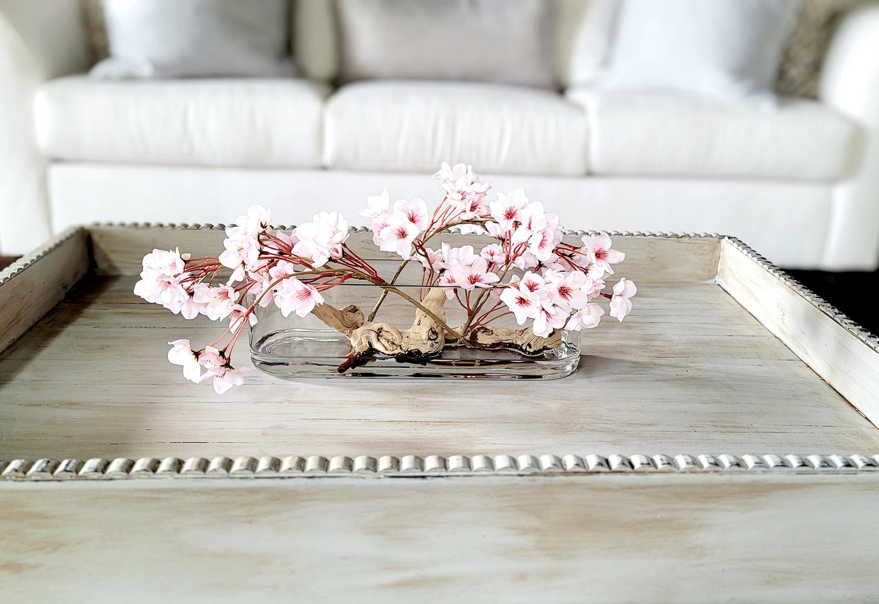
<question>What's the depth of the point at [828, 489] in this frame, in centimeters?</question>
<answer>106 cm</answer>
<question>Work out whether the sofa seat cushion at [183, 121] or the floral arrangement is the more distant one.</question>
<answer>the sofa seat cushion</answer>
<question>What's the camera depth reading for the clear glass vase at [395, 323], in centimeters?</question>
<answer>127 cm</answer>
<question>Quick one: depth of the driftwood branch, in centimeters?</question>
<answer>126 cm</answer>
<question>Tell me how far into the scene the point at [235, 305] sits, measured from the camera. (in centimeters)</question>
<answer>122 cm</answer>
<question>From where this photo was taken, how far away is the point at [653, 368], in centimeters?</question>
<answer>130 cm</answer>
